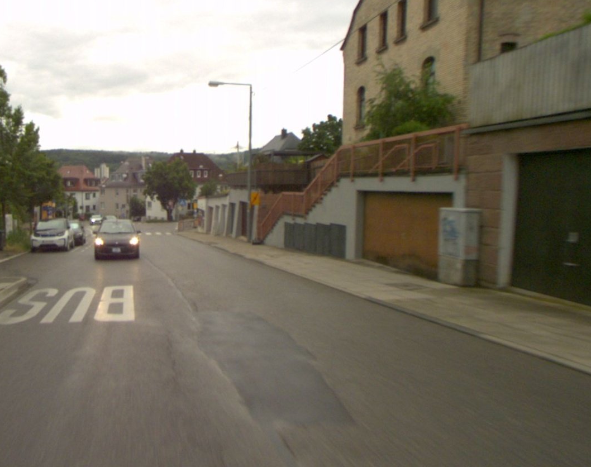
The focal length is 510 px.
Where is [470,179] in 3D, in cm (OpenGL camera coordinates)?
(310, 106, -1148)

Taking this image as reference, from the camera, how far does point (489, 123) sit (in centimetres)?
1112

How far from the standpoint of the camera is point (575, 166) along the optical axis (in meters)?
9.62

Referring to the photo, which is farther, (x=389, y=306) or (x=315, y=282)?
(x=315, y=282)

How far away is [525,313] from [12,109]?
815 inches

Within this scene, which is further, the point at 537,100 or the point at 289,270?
the point at 289,270

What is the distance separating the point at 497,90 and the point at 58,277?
10840mm

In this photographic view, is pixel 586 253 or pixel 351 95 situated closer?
pixel 586 253

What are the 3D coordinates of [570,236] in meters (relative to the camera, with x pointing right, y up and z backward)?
(3.96, -0.04, -9.72)

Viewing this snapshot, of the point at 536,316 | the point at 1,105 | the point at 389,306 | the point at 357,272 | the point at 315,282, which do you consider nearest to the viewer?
the point at 536,316

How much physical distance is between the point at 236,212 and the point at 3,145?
17.0 metres

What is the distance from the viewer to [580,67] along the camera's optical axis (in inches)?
364

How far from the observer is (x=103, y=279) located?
12.8 metres

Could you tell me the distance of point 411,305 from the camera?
997 cm

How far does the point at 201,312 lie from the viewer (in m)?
8.84

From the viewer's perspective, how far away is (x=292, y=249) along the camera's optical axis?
876 inches

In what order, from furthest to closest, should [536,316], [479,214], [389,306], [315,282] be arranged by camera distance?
[315,282], [479,214], [389,306], [536,316]

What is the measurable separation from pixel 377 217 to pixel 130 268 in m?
7.30

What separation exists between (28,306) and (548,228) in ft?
30.0

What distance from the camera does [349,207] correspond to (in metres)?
16.8

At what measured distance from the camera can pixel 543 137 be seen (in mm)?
9804

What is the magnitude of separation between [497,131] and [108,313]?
7.89 metres

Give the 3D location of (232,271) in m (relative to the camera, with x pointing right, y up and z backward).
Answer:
(-1.97, -1.13, -15.23)
